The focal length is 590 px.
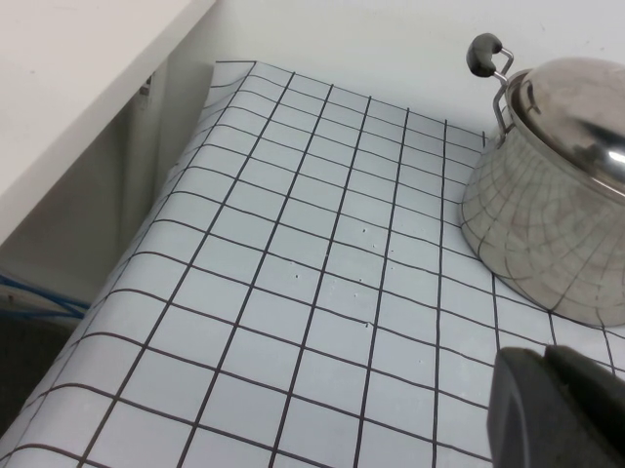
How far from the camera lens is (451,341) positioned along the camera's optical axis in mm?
453

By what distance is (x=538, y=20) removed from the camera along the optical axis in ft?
2.152

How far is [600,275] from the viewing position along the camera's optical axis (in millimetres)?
472

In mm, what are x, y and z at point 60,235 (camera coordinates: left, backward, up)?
(383, -916, 10)

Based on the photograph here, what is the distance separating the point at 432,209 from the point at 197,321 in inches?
11.00

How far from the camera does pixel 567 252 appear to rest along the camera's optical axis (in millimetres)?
473

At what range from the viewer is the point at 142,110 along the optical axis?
740 mm

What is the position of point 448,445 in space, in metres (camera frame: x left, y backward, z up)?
(-0.090, -0.383, -0.131)

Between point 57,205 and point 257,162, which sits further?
point 57,205

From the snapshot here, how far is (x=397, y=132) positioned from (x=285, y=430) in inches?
16.74

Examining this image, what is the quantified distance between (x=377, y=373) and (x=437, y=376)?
0.045 m

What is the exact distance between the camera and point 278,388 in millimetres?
385

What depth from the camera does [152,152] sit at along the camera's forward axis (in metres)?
0.793

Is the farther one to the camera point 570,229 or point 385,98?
point 385,98

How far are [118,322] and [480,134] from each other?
1.707 feet

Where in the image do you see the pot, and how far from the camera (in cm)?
[547, 240], 48.0 cm

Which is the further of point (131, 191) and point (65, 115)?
point (131, 191)

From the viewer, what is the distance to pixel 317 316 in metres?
0.440
